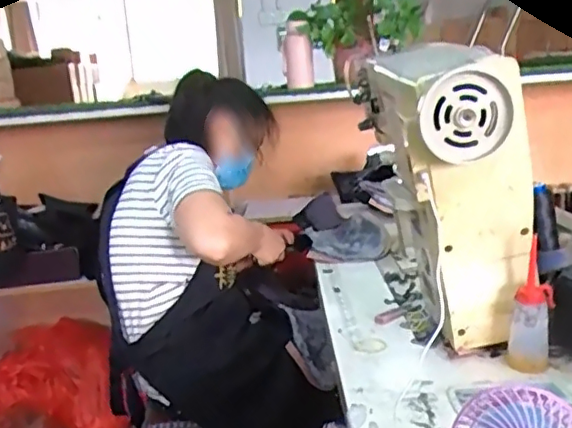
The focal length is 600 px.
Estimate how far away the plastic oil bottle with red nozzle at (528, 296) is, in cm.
81.7
